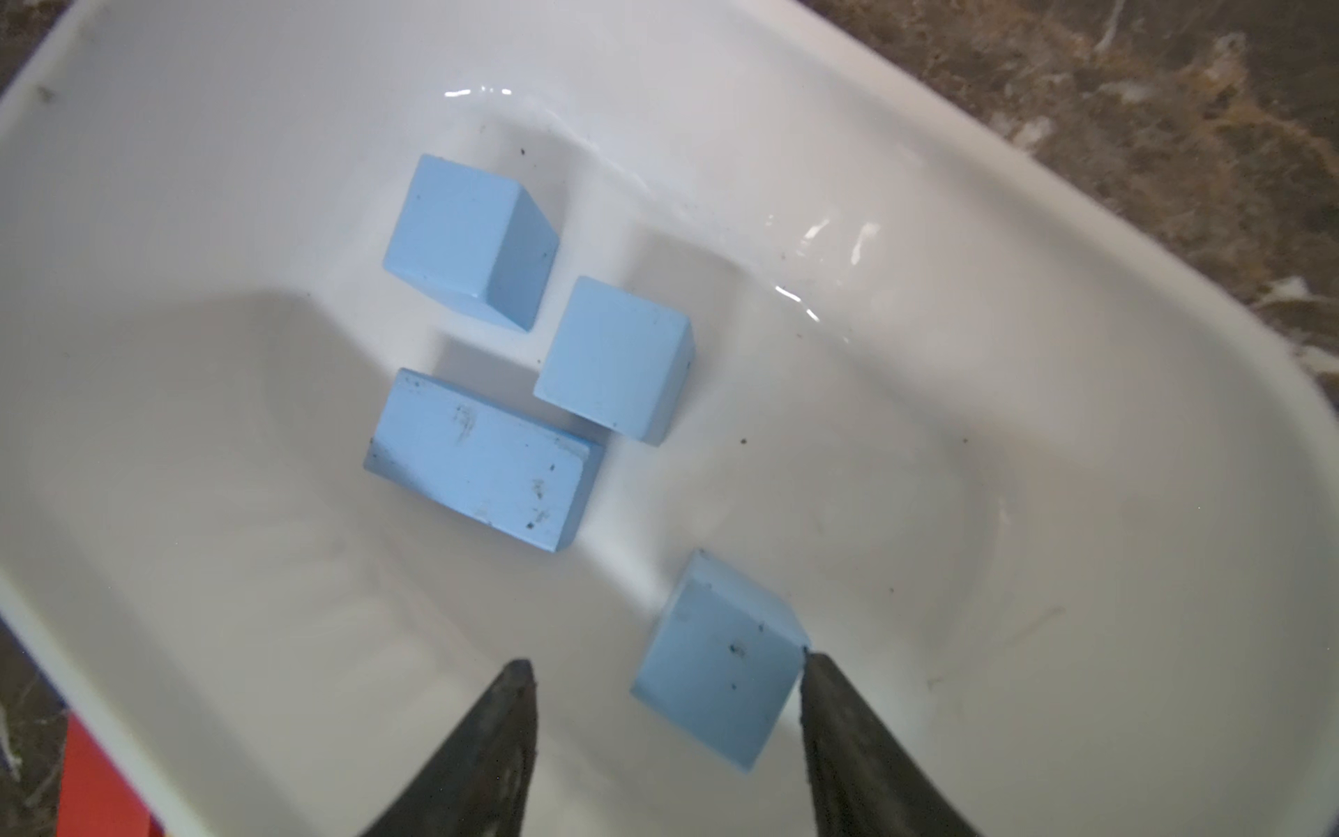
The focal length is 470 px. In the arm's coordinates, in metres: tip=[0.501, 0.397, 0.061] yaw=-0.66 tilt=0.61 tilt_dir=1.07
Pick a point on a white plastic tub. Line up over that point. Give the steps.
White plastic tub: at (262, 623)
Where the gripper would land: (674, 663)
Gap right in the picture ≈ -0.090 m
Gap up in the picture ≈ 0.009 m
Picture right, in the arm's axes = (cos(yaw), sin(yaw)) = (cos(-0.66), sin(-0.66)) = (0.790, -0.613)
Picture up, in the arm's axes = (-sin(yaw), cos(yaw)) = (0.613, 0.790)
Move = gap right × picture right + gap up × picture up = -0.090 × (0.790, -0.613) + 0.009 × (0.613, 0.790) = (-0.066, 0.062) m
Target = tip + move = (0.501, 0.397) + (-0.066, 0.062) = (0.435, 0.459) m
Length of the move = √((-0.066)² + 0.062²) = 0.091 m
Lined up to begin with (within 0.02 m)? 0.091 ≥ 0.02, so no
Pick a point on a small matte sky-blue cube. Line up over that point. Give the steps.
Small matte sky-blue cube: at (722, 664)
Where the gripper would land: (674, 663)
Gap right in the picture ≈ 0.011 m
Gap up in the picture ≈ 0.001 m
Picture right, in the arm's axes = (cos(yaw), sin(yaw)) = (cos(-0.66), sin(-0.66)) = (0.790, -0.613)
Picture up, in the arm's axes = (-sin(yaw), cos(yaw)) = (0.613, 0.790)
Move = gap right × picture right + gap up × picture up = 0.011 × (0.790, -0.613) + 0.001 × (0.613, 0.790) = (0.009, -0.006) m
Target = tip + move = (0.501, 0.397) + (0.009, -0.006) = (0.510, 0.391) m
Length of the move = √(0.009² + (-0.006)²) = 0.011 m
Lined up to begin with (within 0.02 m)? 0.011 < 0.02, so yes
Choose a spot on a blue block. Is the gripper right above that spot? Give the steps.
Blue block: at (504, 469)
Where the gripper would land: (674, 663)
Gap right in the picture ≈ -0.048 m
Gap up in the picture ≈ 0.041 m
Picture right, in the arm's axes = (cos(yaw), sin(yaw)) = (cos(-0.66), sin(-0.66)) = (0.790, -0.613)
Picture up, in the arm's axes = (-sin(yaw), cos(yaw)) = (0.613, 0.790)
Move = gap right × picture right + gap up × picture up = -0.048 × (0.790, -0.613) + 0.041 × (0.613, 0.790) = (-0.013, 0.062) m
Target = tip + move = (0.501, 0.397) + (-0.013, 0.062) = (0.488, 0.459) m
Length of the move = √((-0.013)² + 0.062²) = 0.063 m
Lined up (within 0.02 m)? 0.063 ≥ 0.02, so no
